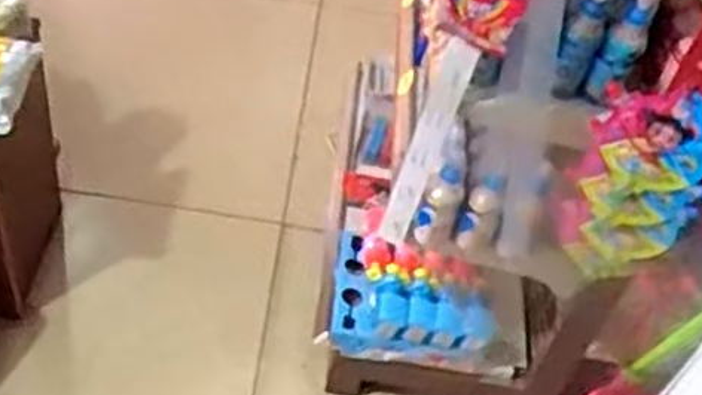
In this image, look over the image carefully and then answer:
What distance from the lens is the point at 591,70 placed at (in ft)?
4.118

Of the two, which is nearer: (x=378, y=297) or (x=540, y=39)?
(x=540, y=39)

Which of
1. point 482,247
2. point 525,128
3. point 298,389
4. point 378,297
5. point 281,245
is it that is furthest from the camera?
point 281,245

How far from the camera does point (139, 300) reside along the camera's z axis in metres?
2.004

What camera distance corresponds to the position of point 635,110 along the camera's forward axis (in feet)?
3.960

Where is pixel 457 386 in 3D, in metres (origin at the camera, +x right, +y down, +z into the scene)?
(0.193, 0.348, 1.767)

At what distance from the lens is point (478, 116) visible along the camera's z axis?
1.334 m

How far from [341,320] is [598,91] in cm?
65.9

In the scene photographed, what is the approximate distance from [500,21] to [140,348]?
116.5 centimetres

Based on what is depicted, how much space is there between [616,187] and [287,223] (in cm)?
96.8

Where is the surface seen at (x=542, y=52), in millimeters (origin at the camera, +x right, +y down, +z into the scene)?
(233, -177, 1228)

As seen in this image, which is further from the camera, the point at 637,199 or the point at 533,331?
the point at 533,331

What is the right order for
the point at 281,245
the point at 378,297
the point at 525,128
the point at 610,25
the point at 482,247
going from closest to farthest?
the point at 610,25, the point at 525,128, the point at 482,247, the point at 378,297, the point at 281,245

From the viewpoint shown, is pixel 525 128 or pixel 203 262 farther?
pixel 203 262

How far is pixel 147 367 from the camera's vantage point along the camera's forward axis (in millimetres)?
1972

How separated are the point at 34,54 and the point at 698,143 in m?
1.056

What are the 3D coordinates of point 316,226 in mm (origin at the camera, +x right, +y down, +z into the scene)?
(-77, 64, 2075)

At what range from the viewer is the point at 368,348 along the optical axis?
1.652 m

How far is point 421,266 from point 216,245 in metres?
0.558

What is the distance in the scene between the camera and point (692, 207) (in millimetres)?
1272

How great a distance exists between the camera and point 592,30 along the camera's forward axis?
1.220 meters

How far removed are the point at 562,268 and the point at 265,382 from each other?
712 mm

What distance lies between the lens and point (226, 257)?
205.8cm
